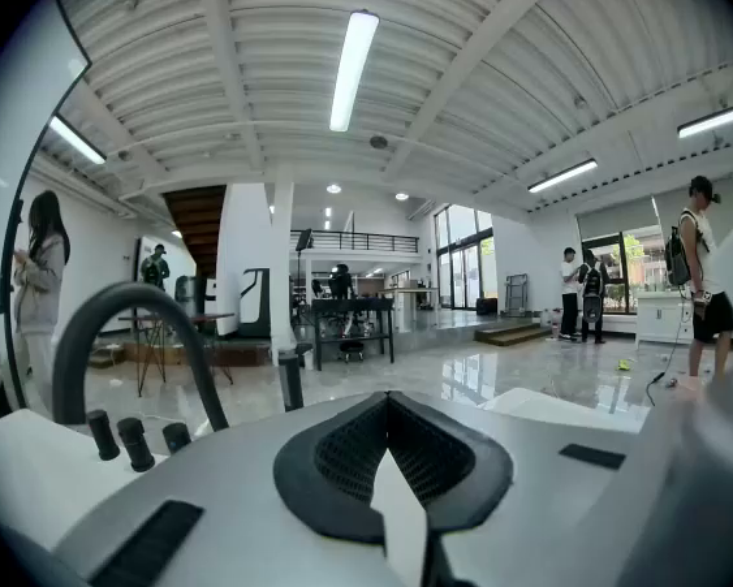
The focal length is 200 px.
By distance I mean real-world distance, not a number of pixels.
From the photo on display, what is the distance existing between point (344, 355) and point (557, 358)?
298.0 cm

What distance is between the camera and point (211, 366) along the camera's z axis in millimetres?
2289

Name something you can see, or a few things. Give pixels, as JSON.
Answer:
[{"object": "strip lamp", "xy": [356, 70]}]

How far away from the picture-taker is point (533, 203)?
3.405 m

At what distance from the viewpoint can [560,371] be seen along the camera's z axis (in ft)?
5.037

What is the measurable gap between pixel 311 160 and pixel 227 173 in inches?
50.30

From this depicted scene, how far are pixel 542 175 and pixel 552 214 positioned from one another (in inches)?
62.92

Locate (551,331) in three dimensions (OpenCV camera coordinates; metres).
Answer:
(3.957, 0.817, 3.175)

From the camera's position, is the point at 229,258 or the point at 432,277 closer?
the point at 229,258

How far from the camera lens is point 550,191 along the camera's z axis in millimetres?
2803

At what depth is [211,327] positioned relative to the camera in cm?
295.6

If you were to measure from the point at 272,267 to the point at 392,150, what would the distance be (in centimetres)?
233.9

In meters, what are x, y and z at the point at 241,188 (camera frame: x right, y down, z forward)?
(-2.144, -1.778, 2.868)

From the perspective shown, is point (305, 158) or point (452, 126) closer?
point (452, 126)

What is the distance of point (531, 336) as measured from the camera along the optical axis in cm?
297.3

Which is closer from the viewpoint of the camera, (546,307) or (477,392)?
(477,392)

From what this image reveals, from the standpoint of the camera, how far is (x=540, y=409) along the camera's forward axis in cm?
35.4

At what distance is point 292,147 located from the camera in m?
2.331
